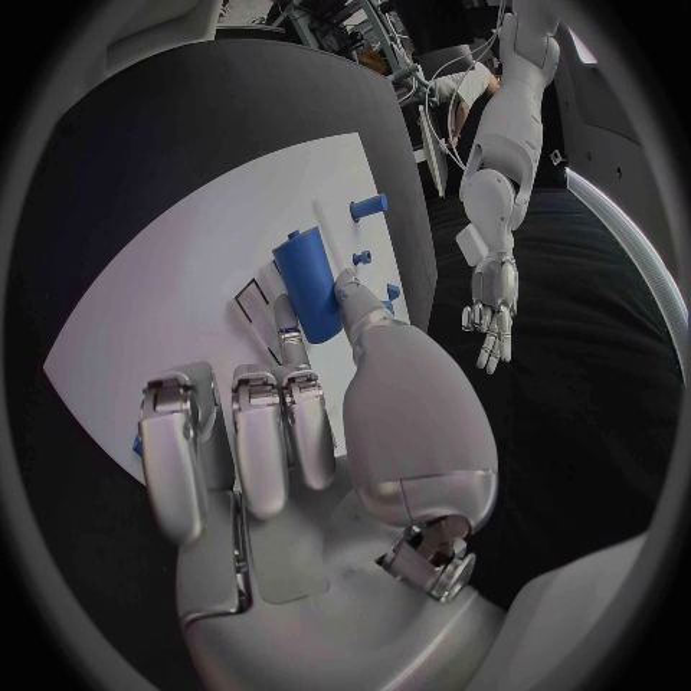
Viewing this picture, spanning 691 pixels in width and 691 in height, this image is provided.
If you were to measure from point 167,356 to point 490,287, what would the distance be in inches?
16.60

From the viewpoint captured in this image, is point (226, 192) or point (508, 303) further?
point (508, 303)

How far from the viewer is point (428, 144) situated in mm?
1056

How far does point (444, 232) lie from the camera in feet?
5.028

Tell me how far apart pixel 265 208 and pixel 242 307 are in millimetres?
70

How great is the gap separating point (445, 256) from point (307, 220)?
4.882ft

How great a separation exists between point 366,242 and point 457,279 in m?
1.153

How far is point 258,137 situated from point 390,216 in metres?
0.267

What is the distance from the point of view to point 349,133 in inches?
8.67

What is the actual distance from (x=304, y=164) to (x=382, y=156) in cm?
23.7

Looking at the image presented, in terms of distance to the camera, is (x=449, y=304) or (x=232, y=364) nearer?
(x=232, y=364)

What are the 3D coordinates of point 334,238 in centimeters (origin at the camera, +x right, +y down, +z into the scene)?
(-0.6, -9.1, 19.5)

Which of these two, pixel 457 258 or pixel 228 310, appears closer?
pixel 228 310

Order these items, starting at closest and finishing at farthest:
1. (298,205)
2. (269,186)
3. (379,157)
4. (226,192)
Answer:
(226,192) < (269,186) < (298,205) < (379,157)

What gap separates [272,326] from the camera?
0.146 m

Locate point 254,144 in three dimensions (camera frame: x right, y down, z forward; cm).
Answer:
(-7.4, -13.7, 12.2)

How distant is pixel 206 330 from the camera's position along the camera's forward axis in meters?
0.109

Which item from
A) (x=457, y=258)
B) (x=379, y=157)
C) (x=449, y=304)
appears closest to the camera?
(x=379, y=157)

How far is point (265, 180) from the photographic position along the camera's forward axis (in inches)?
5.21

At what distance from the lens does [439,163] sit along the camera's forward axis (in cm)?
118.4

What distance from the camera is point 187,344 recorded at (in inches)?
3.92

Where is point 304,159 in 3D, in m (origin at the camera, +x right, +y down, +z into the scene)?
(-0.036, -0.151, 0.160)

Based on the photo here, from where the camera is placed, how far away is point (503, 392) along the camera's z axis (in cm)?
61.0
